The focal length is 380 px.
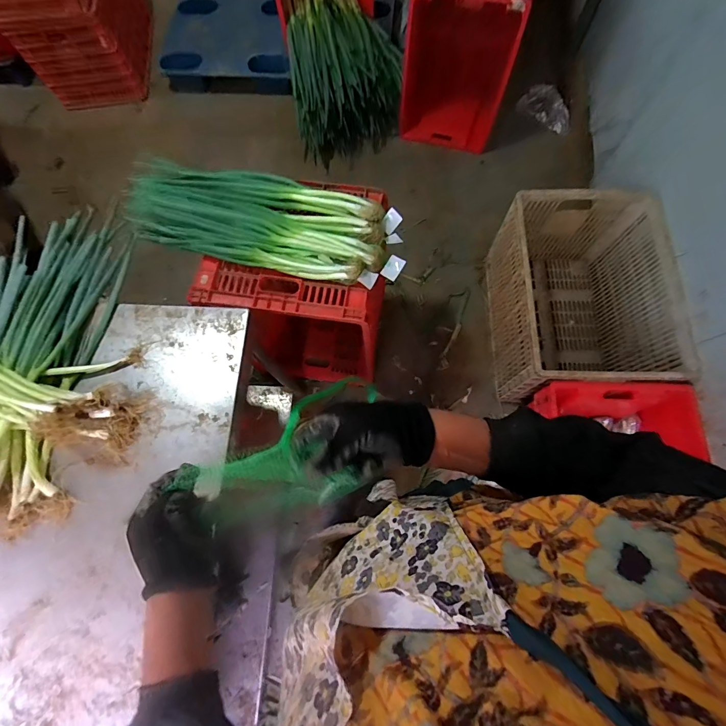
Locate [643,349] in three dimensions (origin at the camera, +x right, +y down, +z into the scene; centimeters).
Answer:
(93.7, -4.4, 125.7)

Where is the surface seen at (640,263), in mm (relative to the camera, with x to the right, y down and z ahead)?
(950, -342, 1286)

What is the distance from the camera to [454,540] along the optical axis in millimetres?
296

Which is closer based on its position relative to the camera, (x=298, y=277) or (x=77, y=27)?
(x=298, y=277)

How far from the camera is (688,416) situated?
111.7cm

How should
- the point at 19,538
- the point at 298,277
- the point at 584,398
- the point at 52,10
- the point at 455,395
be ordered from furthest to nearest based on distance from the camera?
1. the point at 52,10
2. the point at 455,395
3. the point at 584,398
4. the point at 298,277
5. the point at 19,538

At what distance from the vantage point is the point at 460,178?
189.2cm

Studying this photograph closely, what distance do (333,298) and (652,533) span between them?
0.79 metres

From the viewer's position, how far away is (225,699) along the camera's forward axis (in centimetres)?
103.3

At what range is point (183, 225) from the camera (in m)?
0.92

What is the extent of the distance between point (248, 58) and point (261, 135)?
1.063 feet

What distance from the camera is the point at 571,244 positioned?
1457 mm

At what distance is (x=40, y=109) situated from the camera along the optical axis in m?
1.81

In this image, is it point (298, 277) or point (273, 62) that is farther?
point (273, 62)

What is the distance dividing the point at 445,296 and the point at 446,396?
42.9 cm

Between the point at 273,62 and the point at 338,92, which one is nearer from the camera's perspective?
the point at 338,92

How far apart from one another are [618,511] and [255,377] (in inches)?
53.30

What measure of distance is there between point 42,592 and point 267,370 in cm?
93.1

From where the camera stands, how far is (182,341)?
0.75m

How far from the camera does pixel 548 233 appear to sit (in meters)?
1.46

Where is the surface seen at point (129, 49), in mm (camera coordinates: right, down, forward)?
(-1129, -1517, 1818)

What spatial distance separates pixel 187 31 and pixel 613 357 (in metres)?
2.49

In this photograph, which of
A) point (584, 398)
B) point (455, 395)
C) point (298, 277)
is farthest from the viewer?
point (455, 395)
